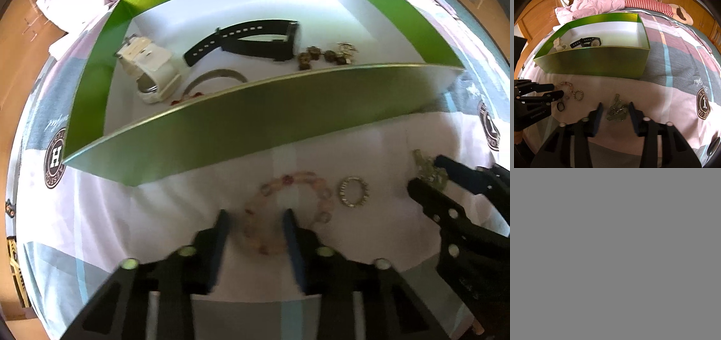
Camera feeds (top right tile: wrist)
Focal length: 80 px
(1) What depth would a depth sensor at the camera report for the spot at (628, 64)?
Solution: Approximately 11.1 cm
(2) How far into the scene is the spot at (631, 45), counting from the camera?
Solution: Approximately 19.0 cm
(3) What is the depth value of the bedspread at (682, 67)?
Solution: Approximately 14.9 cm
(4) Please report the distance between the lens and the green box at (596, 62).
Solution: Approximately 11.5 cm
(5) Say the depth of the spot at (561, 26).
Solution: Approximately 31.1 cm
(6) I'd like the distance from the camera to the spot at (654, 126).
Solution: Approximately 6.4 cm
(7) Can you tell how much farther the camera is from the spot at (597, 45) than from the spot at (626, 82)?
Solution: Approximately 4.1 cm
